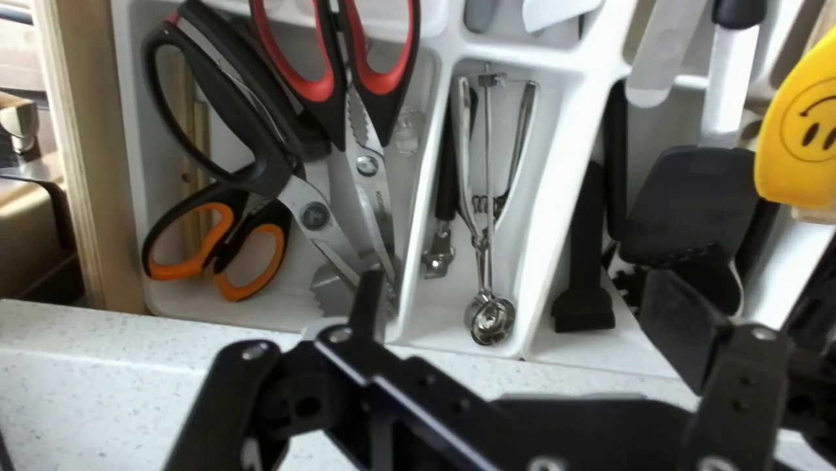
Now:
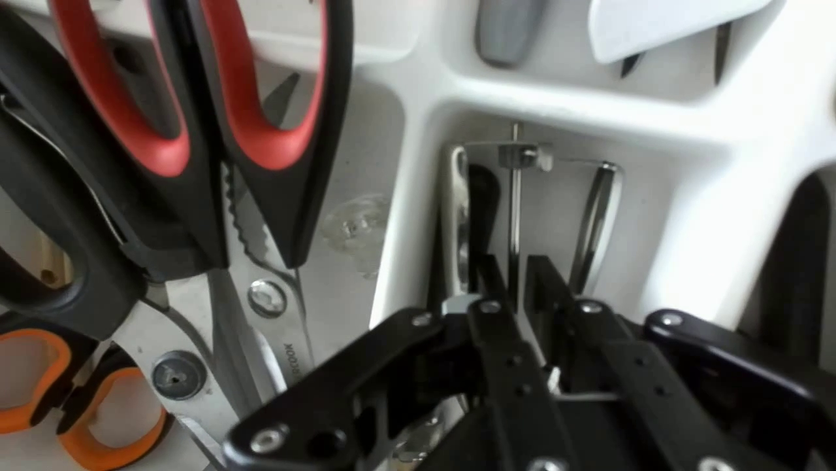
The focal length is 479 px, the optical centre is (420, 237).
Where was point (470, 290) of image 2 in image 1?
[468, 154]
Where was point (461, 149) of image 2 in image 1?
[464, 79]
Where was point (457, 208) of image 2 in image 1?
[462, 109]
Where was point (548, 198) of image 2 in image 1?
[502, 102]
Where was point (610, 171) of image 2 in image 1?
[533, 85]
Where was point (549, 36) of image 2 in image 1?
[501, 17]
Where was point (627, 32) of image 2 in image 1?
[540, 19]
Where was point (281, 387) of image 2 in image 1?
[370, 217]
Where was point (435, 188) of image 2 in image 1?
[448, 100]
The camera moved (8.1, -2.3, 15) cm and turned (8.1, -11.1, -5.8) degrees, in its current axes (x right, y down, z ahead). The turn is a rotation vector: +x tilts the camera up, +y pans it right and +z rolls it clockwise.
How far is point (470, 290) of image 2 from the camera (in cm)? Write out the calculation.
Same point in image 1: (468, 154)
Lens distortion: small
With the camera's turn undone = (468, 154) rotated by (-8.1, 11.1, 5.8) degrees = (568, 231)
Disparity in x = 568 - 470 = 98 px
Pixels from centre = 568 - 420 = 148 px
Depth = (focal length * move right - pixels from centre * move ahead) / disparity = (479 * 8.1 - 148 * 15) / 98 = (3879.9 - 2220) / 98 = 1659.9 / 98 = 16.9 cm
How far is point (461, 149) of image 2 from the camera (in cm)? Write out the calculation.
Same point in image 1: (464, 79)
Lens distortion: small
With the camera's turn undone = (464, 79) rotated by (-8.1, 11.1, 5.8) degrees = (570, 156)
Disparity in x = 570 - 461 = 109 px
Pixels from centre = 570 - 420 = 150 px
Depth = (focal length * move right - pixels from centre * move ahead) / disparity = (479 * 8.1 - 150 * 15) / 109 = (3879.9 - 2250) / 109 = 1629.9 / 109 = 15.0 cm
